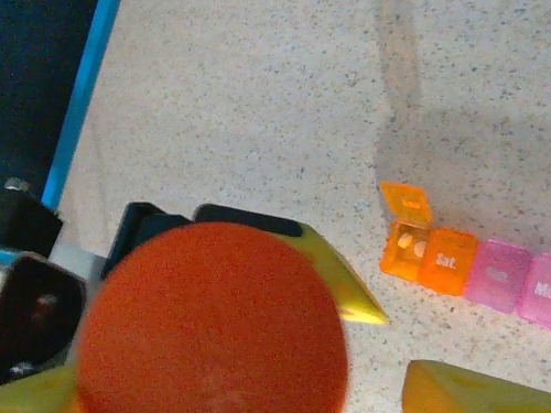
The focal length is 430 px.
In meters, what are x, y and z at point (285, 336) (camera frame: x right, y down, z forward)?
(0.002, 0.022, 0.072)

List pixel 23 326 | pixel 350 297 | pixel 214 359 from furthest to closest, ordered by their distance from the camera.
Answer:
pixel 350 297, pixel 23 326, pixel 214 359

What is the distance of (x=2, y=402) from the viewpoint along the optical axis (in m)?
0.068

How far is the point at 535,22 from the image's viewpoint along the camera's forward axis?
0.969 ft

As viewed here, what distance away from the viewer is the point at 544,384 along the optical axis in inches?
10.06

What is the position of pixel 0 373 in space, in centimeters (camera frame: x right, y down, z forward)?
(-6.5, 3.9, 9.5)

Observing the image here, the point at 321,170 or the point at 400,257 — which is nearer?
the point at 400,257

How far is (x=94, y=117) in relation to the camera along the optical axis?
60.2 cm

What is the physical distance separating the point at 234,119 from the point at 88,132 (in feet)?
0.918

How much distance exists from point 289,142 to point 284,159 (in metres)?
0.015

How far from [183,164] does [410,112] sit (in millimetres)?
248

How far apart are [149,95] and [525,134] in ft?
1.351

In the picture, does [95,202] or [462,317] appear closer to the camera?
[462,317]

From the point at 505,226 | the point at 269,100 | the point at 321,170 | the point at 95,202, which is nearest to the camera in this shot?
the point at 505,226

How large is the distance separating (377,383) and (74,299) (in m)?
0.251

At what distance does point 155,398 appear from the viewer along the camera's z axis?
6.9 cm

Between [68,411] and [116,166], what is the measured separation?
516 millimetres

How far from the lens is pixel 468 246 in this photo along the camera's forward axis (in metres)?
0.271

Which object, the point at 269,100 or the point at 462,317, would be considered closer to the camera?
the point at 462,317

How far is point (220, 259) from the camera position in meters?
0.078

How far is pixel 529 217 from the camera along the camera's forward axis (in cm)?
27.6

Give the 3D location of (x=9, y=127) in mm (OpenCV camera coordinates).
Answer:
(-394, -118, 617)

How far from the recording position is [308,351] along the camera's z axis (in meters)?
0.071
